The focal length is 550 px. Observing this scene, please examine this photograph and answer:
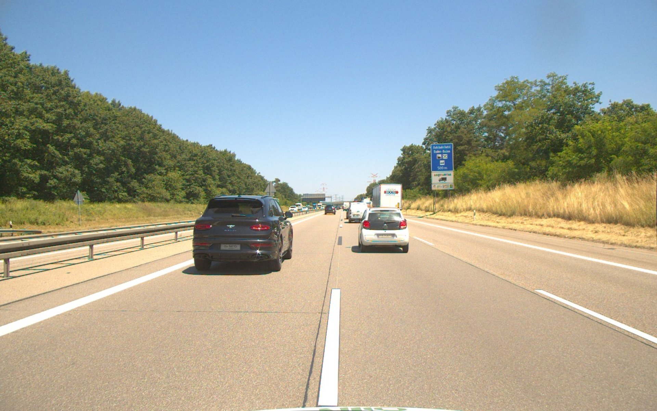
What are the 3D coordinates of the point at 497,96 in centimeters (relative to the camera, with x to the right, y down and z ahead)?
(2153, -1323, 7272)

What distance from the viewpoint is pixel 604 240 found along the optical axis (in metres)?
23.3

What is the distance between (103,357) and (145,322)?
1.67m

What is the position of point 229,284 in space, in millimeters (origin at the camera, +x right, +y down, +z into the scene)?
(-1997, 1494, 10584)

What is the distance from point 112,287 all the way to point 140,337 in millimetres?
4186

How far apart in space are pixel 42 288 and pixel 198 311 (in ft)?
13.3

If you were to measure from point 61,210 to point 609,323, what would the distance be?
59643 mm

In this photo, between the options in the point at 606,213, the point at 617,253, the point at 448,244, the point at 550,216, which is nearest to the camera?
the point at 617,253

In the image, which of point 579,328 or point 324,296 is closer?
point 579,328

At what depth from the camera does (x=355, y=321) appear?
7222 millimetres

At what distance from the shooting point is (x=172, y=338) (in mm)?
6299

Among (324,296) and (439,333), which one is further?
(324,296)

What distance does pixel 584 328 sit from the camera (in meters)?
6.83

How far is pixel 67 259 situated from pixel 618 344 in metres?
14.7

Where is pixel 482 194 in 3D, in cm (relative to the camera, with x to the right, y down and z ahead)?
(1542, -79, 5710)

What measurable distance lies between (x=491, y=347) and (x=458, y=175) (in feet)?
219

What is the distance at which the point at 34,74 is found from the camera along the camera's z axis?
7347 cm

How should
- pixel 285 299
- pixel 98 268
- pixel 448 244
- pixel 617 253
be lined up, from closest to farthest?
pixel 285 299 < pixel 98 268 < pixel 617 253 < pixel 448 244

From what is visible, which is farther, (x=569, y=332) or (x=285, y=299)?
(x=285, y=299)

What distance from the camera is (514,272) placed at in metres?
12.4

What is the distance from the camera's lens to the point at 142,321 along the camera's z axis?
7193 mm

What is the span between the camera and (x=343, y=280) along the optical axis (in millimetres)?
11146

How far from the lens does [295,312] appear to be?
789cm
